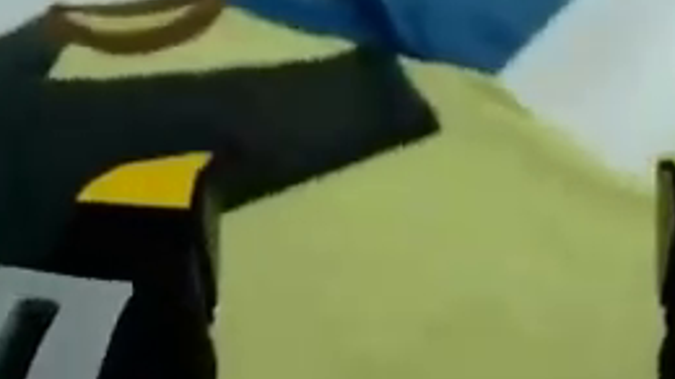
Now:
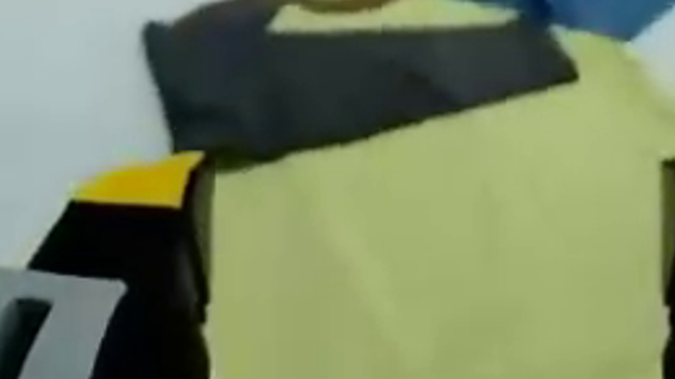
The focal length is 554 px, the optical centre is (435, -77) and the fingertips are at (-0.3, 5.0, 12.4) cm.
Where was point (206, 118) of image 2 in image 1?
out of view
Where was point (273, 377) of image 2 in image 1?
out of view
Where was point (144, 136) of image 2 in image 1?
out of view
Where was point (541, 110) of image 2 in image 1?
[394, 174]
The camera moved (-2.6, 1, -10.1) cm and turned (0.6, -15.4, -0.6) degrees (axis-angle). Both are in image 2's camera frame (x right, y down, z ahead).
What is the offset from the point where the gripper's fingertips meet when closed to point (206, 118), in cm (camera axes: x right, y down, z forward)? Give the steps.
Match in image 1: out of view, so can't triangulate
Depth by eye ≈ 30.0 cm
Right of the camera ≈ -13.9 cm
Down from the camera ≈ 11.8 cm
From the fingertips = (right, down, depth) - fingertips = (-13.9, 11.8, 30.0) - (-0.3, 5.0, 12.4) = (-13.6, 6.8, 17.6) cm
Between the fingers? no
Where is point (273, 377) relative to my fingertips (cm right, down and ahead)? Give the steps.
Match in image 1: out of view, so can't triangulate
Depth by eye ≈ 17.0 cm
Right of the camera ≈ -7.0 cm
Down from the camera ≈ 19.5 cm
From the fingertips = (right, down, depth) - fingertips = (-7.0, 19.5, 17.0) - (-0.3, 5.0, 12.4) = (-6.7, 14.5, 4.6) cm
Between the fingers? no
